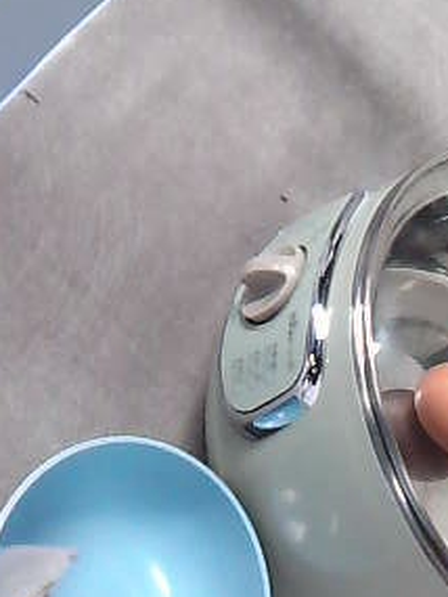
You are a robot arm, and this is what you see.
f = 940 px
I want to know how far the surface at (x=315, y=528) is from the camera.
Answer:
I'd say 14.7 in.
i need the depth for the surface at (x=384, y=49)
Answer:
25.5 in or so.
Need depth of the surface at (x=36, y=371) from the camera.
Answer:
About 17.1 in from the camera.
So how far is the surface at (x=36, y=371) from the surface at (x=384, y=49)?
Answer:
The distance is about 14.0 in.
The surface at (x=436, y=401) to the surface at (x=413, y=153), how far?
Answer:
Somewhere around 8.9 in.
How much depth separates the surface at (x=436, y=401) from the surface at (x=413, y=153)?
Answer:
My estimate is 6.8 in.
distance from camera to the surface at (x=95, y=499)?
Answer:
I'd estimate 15.9 in.
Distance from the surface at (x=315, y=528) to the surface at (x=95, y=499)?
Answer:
Approximately 3.7 in.
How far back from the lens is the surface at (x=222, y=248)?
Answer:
It's roughly 20.3 in from the lens.
